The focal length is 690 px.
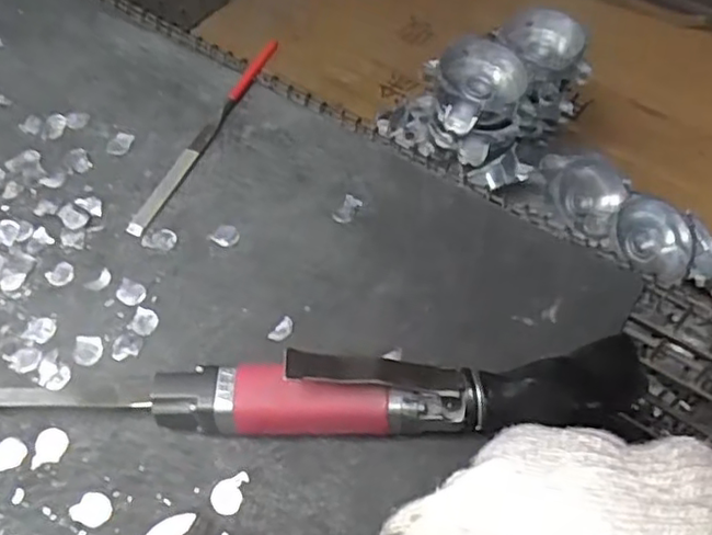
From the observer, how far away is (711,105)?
58.10 inches

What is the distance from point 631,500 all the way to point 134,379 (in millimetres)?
241

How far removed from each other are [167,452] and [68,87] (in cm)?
27.3

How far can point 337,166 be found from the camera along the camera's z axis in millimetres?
436

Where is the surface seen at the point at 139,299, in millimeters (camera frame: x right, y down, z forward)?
(-119, 18, 383)

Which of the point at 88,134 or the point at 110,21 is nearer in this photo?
the point at 88,134

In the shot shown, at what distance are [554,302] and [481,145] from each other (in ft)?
2.088

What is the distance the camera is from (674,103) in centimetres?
145.5

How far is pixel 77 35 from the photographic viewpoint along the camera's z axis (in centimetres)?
49.9

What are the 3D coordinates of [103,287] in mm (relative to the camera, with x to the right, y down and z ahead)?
(-140, 11, 386)

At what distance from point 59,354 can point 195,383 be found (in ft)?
0.287

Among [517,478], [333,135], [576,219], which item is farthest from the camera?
[576,219]

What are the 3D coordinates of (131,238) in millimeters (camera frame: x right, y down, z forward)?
(-131, -17, 405)

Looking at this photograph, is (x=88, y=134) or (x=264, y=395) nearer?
(x=264, y=395)

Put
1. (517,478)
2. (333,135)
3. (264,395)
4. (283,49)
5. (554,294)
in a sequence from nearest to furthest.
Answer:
1. (517,478)
2. (264,395)
3. (554,294)
4. (333,135)
5. (283,49)

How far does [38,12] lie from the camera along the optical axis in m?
0.512

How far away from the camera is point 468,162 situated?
996mm

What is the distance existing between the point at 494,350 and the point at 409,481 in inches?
3.36

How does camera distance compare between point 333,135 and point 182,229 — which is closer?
point 182,229

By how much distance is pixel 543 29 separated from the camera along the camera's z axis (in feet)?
3.660

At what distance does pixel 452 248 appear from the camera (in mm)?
406

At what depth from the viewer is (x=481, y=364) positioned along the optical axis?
366 millimetres

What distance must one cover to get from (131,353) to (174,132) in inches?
6.33
